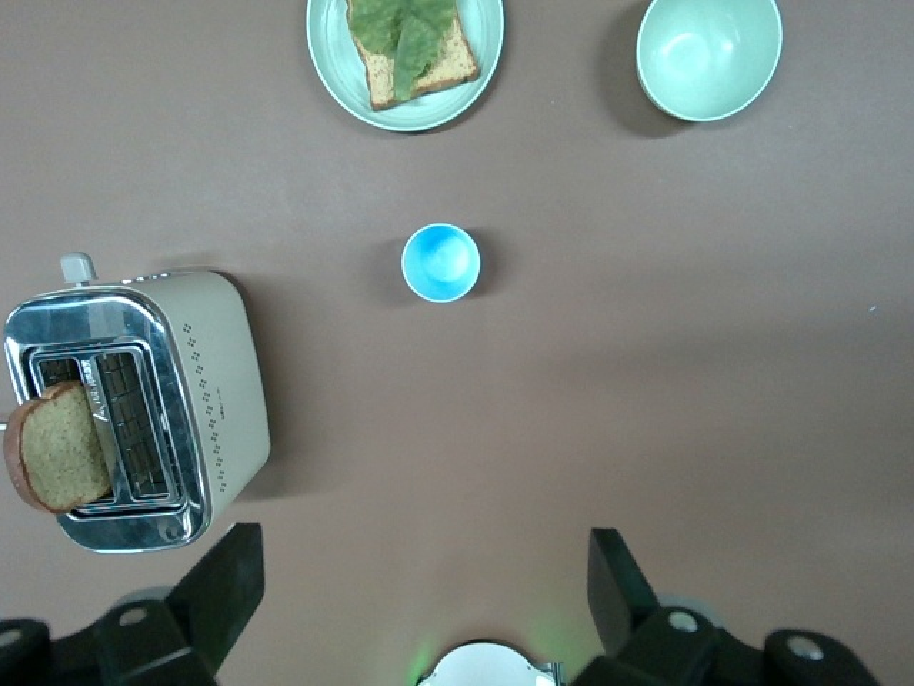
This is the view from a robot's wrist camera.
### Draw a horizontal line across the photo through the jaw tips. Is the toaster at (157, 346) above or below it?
above

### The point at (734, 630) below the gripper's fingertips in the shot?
yes

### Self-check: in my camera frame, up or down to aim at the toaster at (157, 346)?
up

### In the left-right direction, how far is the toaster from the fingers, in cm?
left 25.2 centimeters

